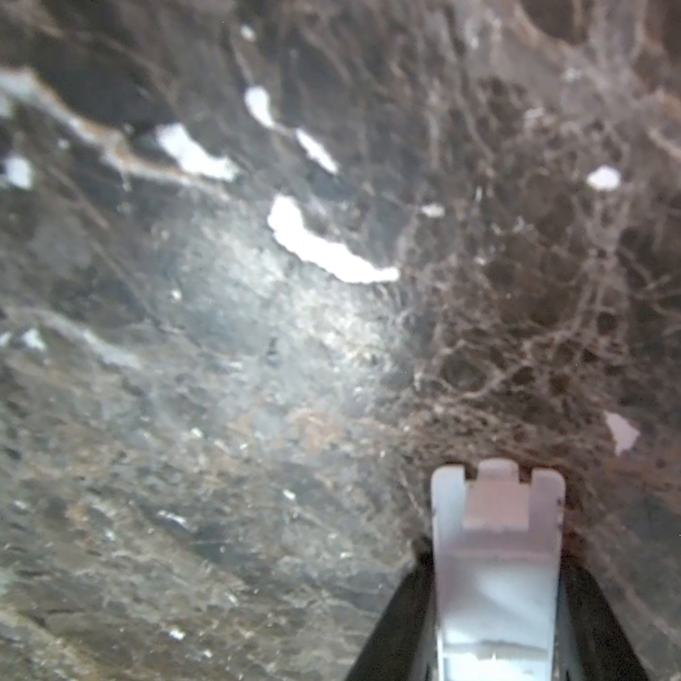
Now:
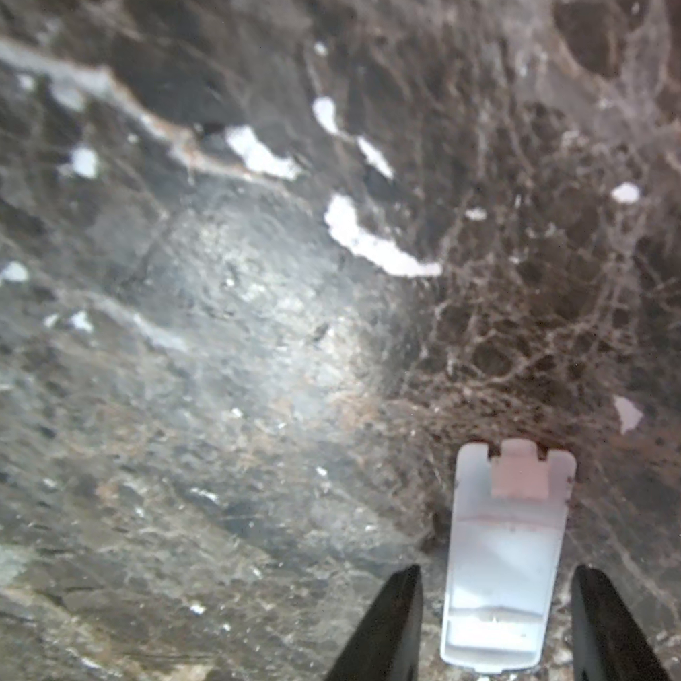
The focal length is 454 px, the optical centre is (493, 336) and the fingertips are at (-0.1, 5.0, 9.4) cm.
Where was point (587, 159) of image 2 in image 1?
[556, 140]
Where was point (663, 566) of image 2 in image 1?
[674, 602]
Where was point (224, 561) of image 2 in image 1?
[198, 587]
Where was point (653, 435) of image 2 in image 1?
[653, 456]
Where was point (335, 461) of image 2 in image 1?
[302, 484]
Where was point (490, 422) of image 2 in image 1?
[466, 442]
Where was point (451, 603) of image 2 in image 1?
[444, 637]
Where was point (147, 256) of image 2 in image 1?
[90, 270]
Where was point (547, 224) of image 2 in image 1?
[514, 218]
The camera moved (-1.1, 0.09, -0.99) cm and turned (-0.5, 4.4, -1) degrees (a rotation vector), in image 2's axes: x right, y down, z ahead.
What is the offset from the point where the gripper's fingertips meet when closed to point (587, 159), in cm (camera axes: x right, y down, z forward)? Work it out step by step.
Match in image 1: (556, 140)
Lens distortion: small
With the camera's turn undone = (556, 140) rotated by (0.5, -4.4, 1) degrees = (524, 138)
Shift in x = 524 − 587 = -63 px
Pixels from centre = 524 − 493 = 31 px
Depth = (focal length × move right − pixels from centre × move ahead) ÷ shift = (454 × (-1.1) − 31 × (-0.99)) ÷ (-63) = (-499.4 − (-30.69)) ÷ (-63) = -468.71 ÷ (-63) = 7.4 cm
Right of the camera ≈ 1.6 cm
Down from the camera ≈ -2.7 cm
Offset = (right, down, depth) − fingertips = (1.6, -2.7, 7.4) − (-0.1, 5.0, 9.4) = (1.7, -7.7, -2.0) cm
Between the fingers? no
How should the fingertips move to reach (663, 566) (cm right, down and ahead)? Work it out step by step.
Match in image 1: (674, 602)
Lens distortion: small
With the camera's turn undone = (674, 602) rotated by (0.5, -4.4, 1) degrees = (630, 592)
Shift in x = 630 − 663 = -33 px
Pixels from centre = 630 − 493 = 137 px
Depth = (focal length × move right − pixels from centre × move ahead) ÷ shift = (454 × (-1.1) − 137 × (-0.99)) ÷ (-33) = (-499.4 − (-135.63)) ÷ (-33) = -363.77 ÷ (-33) = 11.0 cm
Right of the camera ≈ 4.1 cm
Down from the camera ≈ 5.2 cm
Offset = (right, down, depth) − fingertips = (4.1, 5.2, 11.0) − (-0.1, 5.0, 9.4) = (4.2, 0.2, 1.6) cm
Between the fingers? maybe
